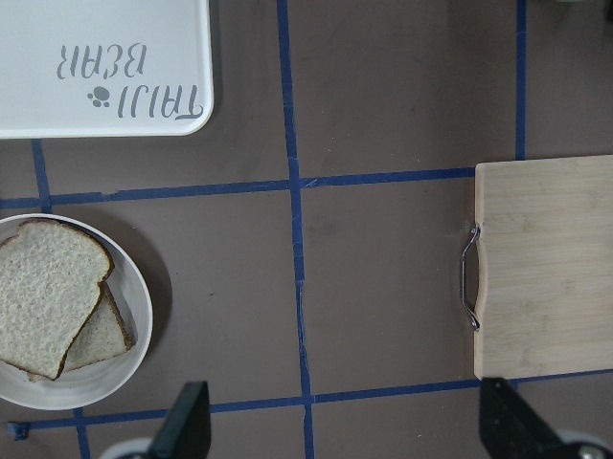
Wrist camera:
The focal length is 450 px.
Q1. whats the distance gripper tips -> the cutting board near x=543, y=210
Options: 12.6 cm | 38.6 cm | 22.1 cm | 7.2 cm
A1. 38.6 cm

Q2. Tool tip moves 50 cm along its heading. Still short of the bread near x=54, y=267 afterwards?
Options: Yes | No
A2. No

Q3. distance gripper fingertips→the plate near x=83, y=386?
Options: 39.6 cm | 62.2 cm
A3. 39.6 cm

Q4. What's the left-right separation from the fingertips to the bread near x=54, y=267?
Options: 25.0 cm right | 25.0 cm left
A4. 25.0 cm left

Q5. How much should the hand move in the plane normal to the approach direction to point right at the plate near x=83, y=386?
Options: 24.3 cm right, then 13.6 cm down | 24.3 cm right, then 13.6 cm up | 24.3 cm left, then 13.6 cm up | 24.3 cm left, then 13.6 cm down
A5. 24.3 cm left, then 13.6 cm down

